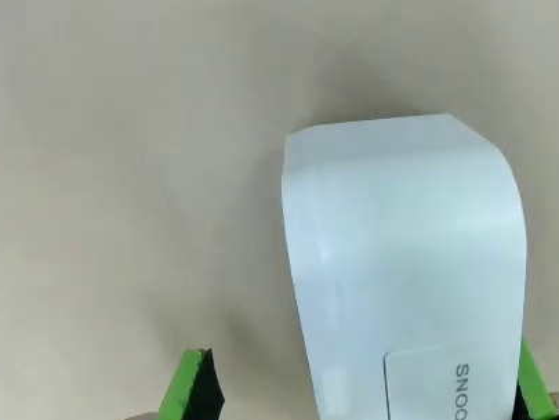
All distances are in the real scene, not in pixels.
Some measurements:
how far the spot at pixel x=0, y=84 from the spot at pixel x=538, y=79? 0.184m
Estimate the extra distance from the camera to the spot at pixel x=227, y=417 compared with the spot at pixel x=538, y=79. 0.061m
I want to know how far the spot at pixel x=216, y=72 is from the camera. 0.151m
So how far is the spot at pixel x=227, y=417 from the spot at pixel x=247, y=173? 0.112m
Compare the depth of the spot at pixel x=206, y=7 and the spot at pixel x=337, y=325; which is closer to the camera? the spot at pixel x=337, y=325
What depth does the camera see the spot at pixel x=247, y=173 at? 0.163m
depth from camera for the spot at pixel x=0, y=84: 0.156m
